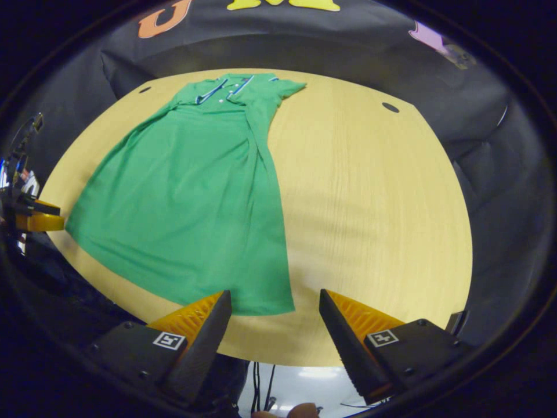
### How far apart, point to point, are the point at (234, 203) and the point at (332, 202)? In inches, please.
4.5 in

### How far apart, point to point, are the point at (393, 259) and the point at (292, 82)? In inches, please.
19.2 in

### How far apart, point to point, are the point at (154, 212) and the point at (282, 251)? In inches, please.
6.4 in

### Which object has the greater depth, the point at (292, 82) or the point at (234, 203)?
the point at (292, 82)

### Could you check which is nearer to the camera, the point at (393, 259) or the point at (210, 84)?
the point at (393, 259)

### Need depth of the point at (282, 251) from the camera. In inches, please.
7.4 in

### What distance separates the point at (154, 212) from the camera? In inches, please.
7.5 in

